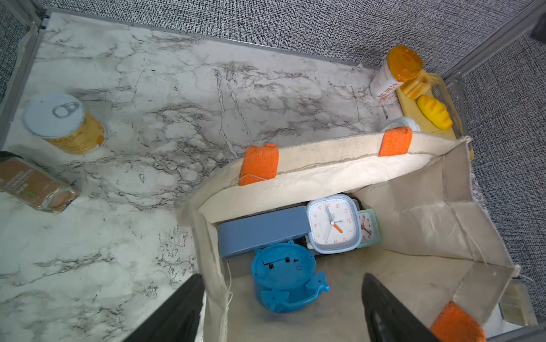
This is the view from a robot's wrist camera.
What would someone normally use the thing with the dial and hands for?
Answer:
It is normally used for telling the time.
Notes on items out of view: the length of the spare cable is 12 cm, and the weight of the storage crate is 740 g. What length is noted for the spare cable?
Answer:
The spare cable's noted length is 12 cm.
For the log: distance between the marble table @ [148, 89] and the point @ [285, 278]? A rough figure will do. Say it as you would aloud.
Answer:
forty-four centimetres
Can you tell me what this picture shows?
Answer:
An open fabric bin holding a few items sits on a marble-patterned surface, with a can and other containers around it and grey fabric panels behind.
Is the pull-tab can @ [55, 115] nearer the camera than the marble table @ [148, 89] is? True or false?
Answer:
true
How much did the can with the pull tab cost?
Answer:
I can't tell its price from the photo.
